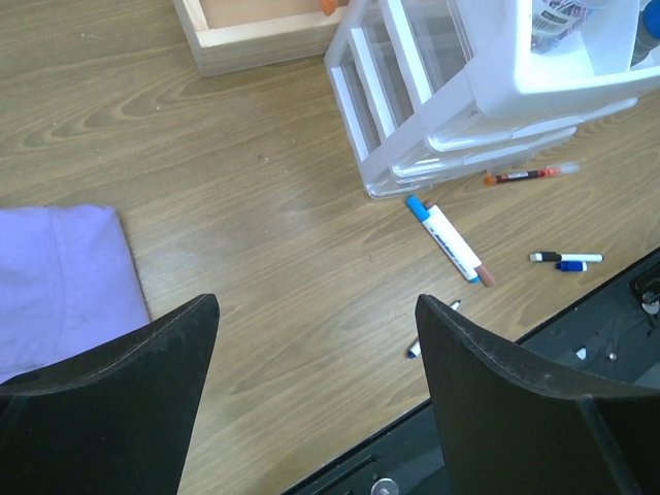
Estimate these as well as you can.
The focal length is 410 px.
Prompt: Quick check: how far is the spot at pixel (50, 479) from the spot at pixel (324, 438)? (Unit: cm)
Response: 36.3 cm.

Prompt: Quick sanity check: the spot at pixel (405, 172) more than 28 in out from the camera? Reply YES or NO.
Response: NO.

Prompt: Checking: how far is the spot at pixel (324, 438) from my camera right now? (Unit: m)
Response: 0.395 m.

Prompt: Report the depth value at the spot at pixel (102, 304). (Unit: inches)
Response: 12.8 in.

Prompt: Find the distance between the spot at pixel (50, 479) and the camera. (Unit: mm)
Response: 65 mm.

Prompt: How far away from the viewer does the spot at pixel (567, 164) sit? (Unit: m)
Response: 0.525 m.

